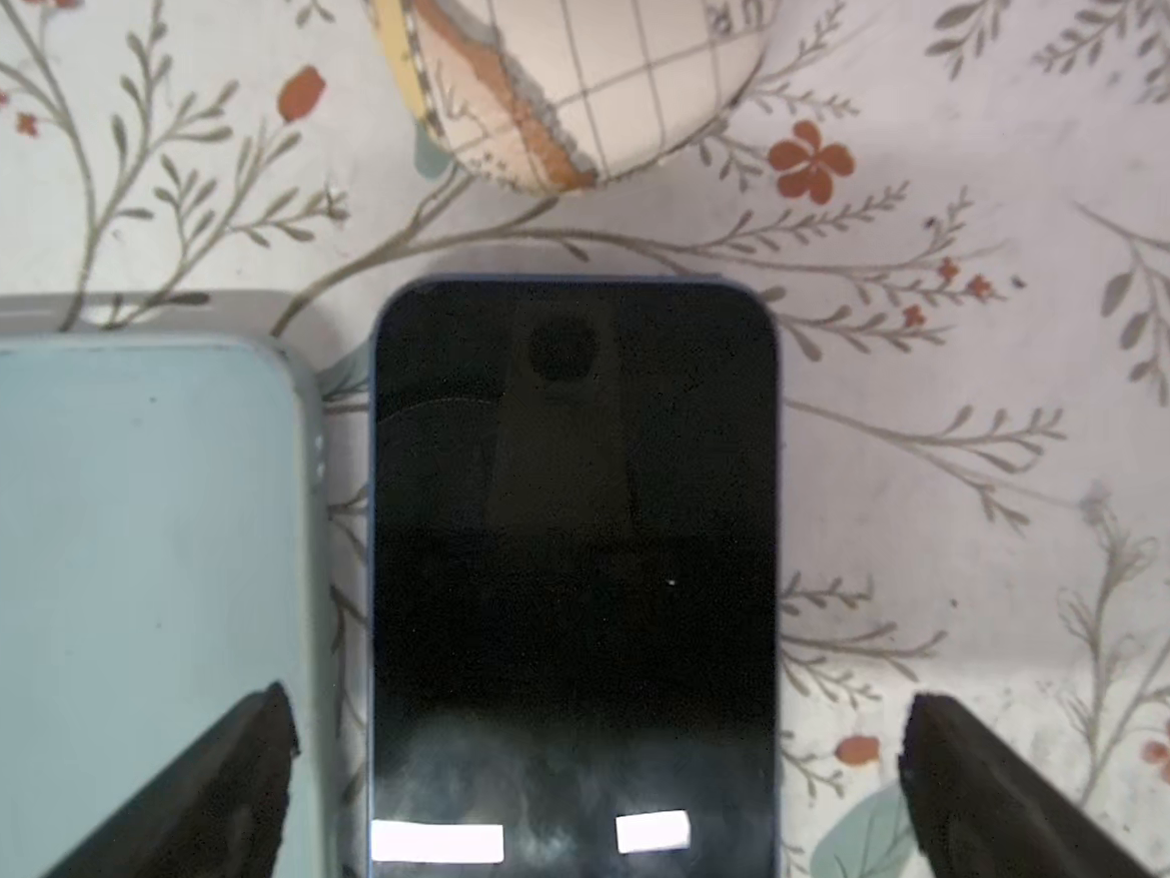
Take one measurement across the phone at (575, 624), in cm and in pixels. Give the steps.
Physical size ≈ 7.4 cm
Opposite edges: (371, 623), (775, 625)
Apparent size = √((775 − 371)² + (625 − 623)²) = 404 px
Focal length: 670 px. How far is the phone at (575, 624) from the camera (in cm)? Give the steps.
Distance = focal length × physical size ÷ apparent size = 670 × 7.4 ÷ 404 = 12.3 cm
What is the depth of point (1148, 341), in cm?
13.0
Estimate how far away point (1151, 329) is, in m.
0.130
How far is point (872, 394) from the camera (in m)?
0.127
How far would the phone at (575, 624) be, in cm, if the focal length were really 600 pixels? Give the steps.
Distance = focal length × physical size ÷ apparent size = 600 × 7.4 ÷ 404 = 11.0 cm
